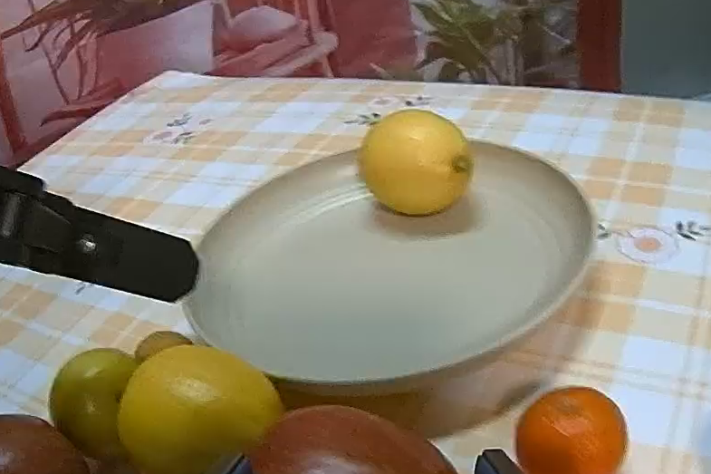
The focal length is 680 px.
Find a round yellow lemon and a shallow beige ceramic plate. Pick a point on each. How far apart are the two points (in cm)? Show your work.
Round yellow lemon: pixel (417, 161), depth ≈ 33.0 cm
Shallow beige ceramic plate: pixel (327, 288), depth ≈ 33.2 cm
Gap in the image plane ≈ 7.7 cm
Depth gap = 33.2 − 33.0 = 0.2 cm
Straight-line distance = √(gap in the image plane² + depth gap²) = √(7.7² + 0.2²) = 7.7 cm
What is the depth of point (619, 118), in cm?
42.4
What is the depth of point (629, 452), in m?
0.23
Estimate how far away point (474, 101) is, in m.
0.49
